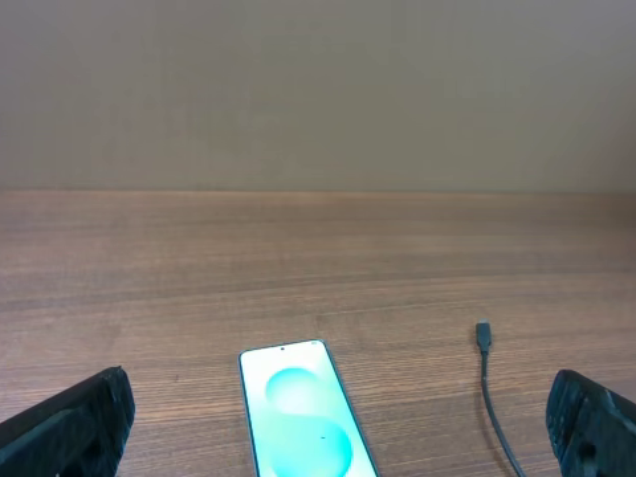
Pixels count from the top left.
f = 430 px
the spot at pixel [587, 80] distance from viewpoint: 0.610 meters
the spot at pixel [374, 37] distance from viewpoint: 0.542 meters
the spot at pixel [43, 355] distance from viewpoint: 0.333 meters
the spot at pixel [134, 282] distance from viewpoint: 0.418 meters
